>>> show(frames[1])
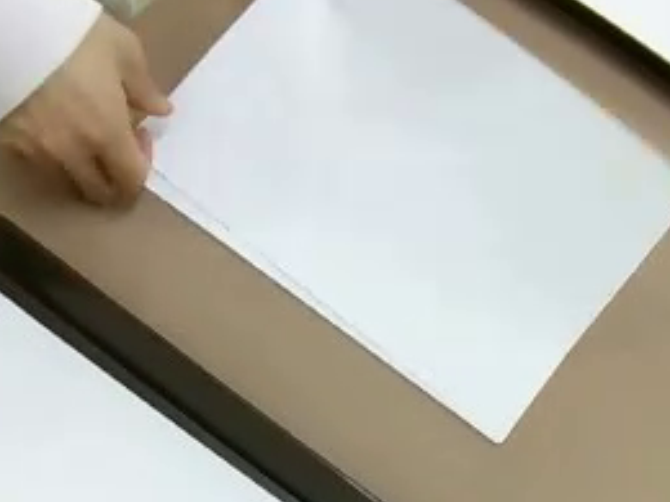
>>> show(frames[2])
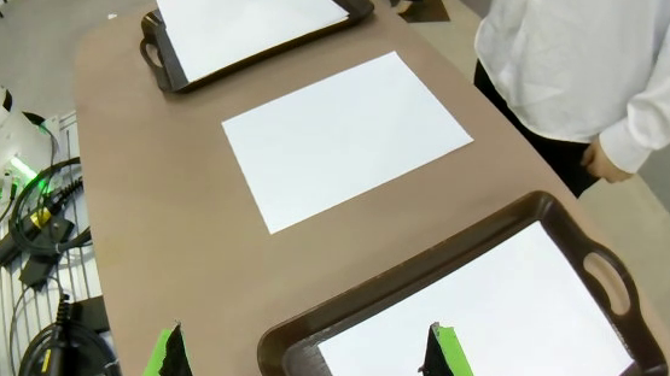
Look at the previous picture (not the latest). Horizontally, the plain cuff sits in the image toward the left.
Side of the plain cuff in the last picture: right.
